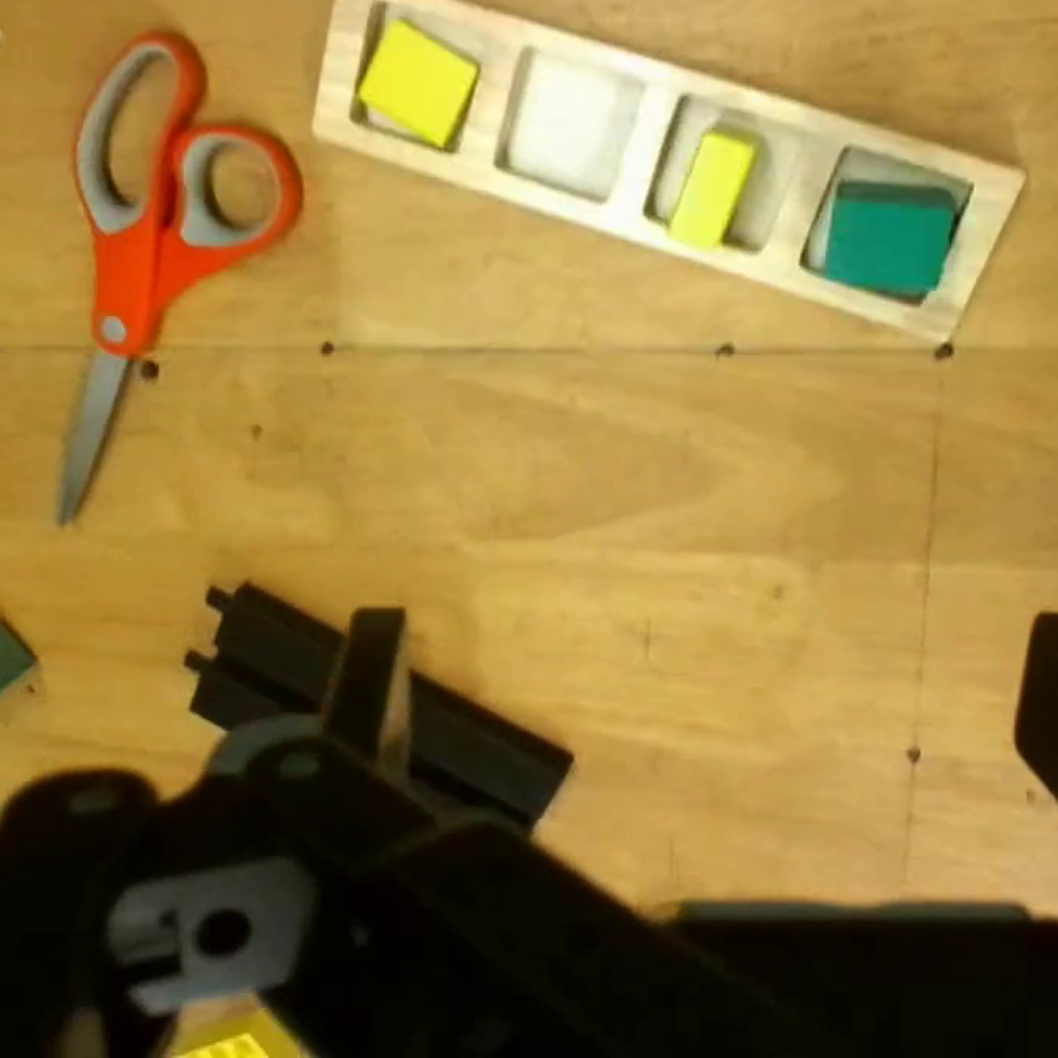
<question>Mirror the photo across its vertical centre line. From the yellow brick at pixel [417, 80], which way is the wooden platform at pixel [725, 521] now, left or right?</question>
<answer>Left.</answer>
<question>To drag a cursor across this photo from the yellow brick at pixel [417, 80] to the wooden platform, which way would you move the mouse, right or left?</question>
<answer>Right.</answer>
